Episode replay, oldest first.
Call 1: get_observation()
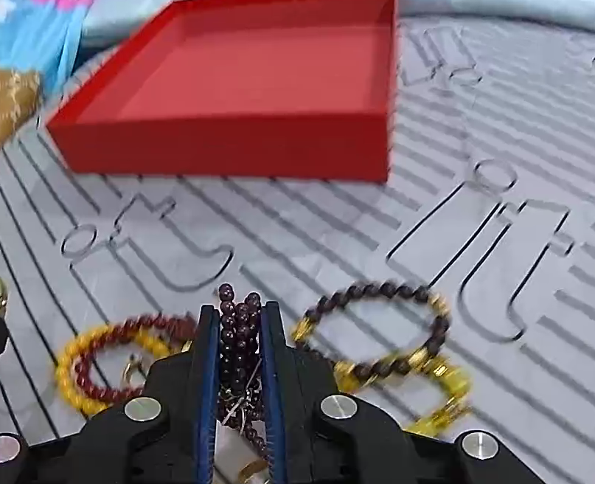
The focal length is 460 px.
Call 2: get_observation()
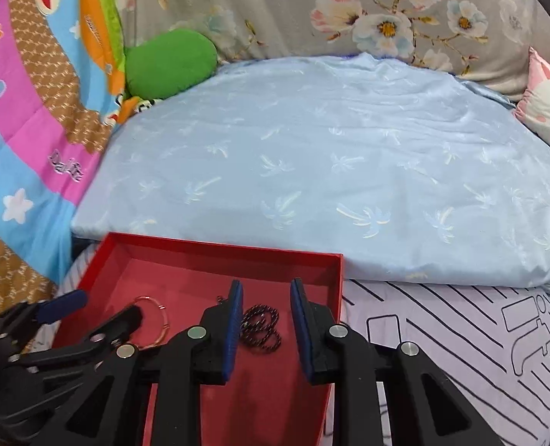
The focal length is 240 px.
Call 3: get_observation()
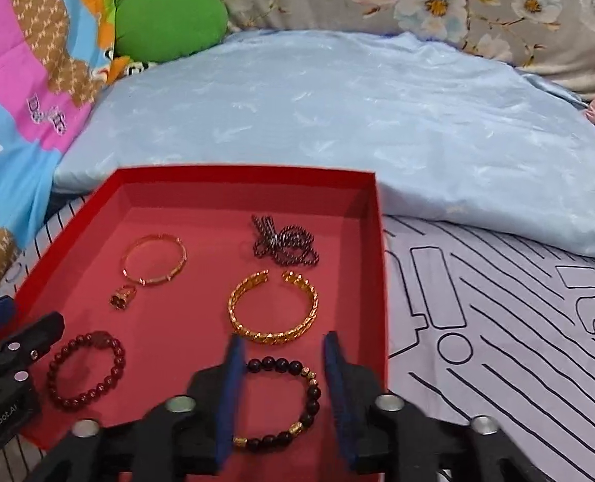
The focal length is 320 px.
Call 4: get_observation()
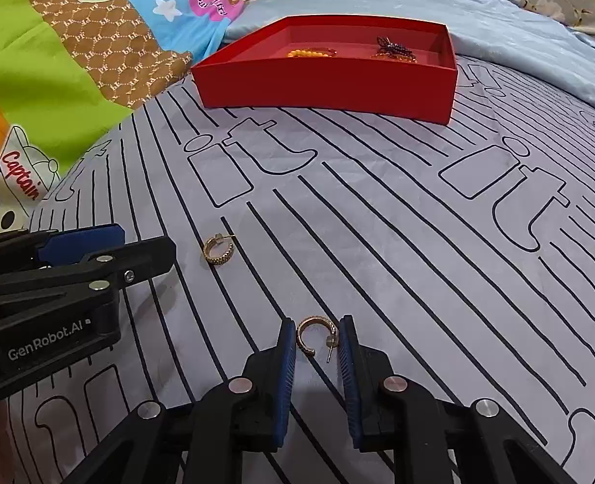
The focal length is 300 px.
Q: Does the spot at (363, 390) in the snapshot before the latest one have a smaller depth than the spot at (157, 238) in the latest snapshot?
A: Yes
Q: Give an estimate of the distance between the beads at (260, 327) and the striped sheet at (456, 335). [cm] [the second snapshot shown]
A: 17.3
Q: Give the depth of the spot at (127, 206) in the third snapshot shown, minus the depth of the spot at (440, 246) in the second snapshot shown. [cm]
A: 12.0
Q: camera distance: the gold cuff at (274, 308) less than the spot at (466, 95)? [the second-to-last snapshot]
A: Yes
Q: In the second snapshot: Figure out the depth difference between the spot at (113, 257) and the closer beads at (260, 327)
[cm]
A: 4.7
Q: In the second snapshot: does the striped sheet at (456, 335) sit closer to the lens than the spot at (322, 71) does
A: Yes
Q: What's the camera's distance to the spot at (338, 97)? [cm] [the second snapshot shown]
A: 42.6
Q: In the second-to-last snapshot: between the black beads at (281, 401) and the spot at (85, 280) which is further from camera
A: spot at (85, 280)
